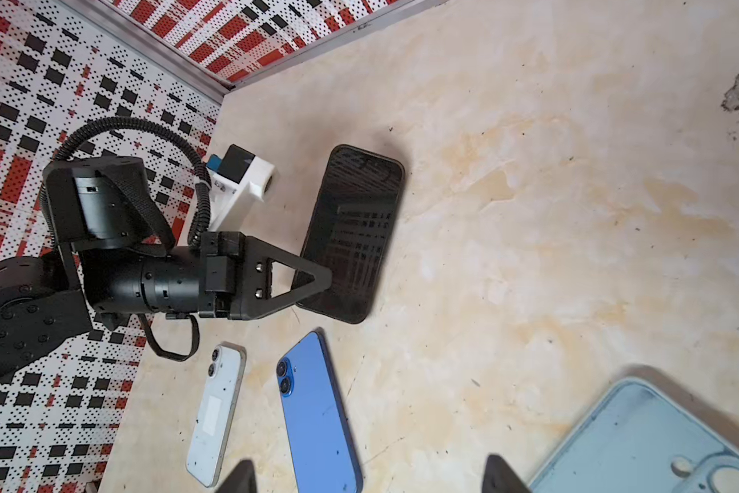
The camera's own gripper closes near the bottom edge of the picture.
Is the blue phone left or right of the robot hand? Tell me briefly.

Looks like left.

Estimate how much forward motion is left before the fingertips come level with the blue phone. Tell me briefly.

About 17.9 cm, forward only.

